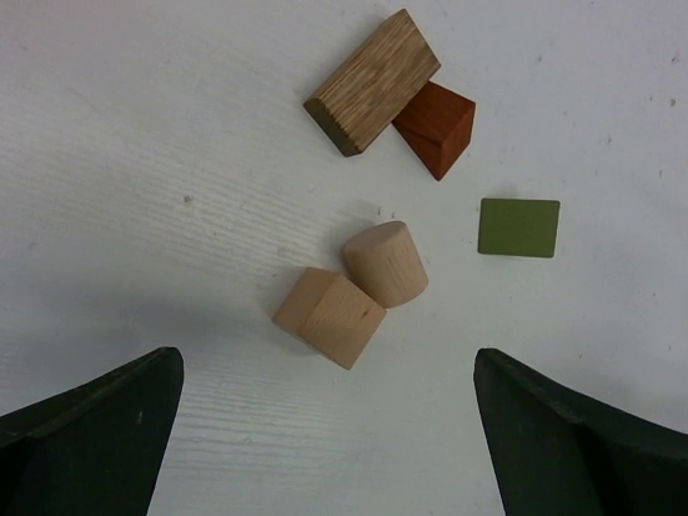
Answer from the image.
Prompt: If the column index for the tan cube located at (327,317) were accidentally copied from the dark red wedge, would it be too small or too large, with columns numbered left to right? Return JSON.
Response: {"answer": "too large"}

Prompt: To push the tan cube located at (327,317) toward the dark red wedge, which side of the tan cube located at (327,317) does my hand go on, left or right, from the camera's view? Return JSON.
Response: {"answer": "left"}

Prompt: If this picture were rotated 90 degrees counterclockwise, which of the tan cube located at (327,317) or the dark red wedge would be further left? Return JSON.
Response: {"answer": "the dark red wedge"}

